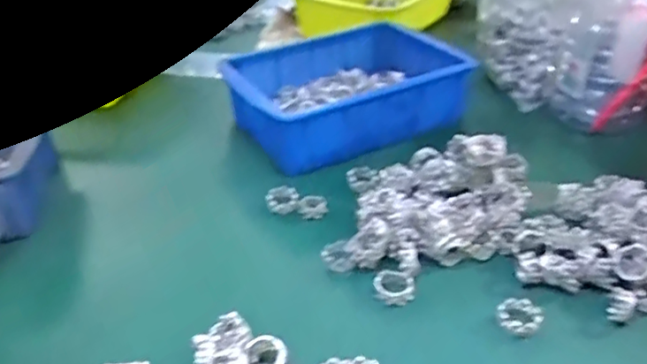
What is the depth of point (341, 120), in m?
0.642
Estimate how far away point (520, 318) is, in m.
0.418
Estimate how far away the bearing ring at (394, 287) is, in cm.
45.3
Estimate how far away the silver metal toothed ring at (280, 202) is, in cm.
55.3
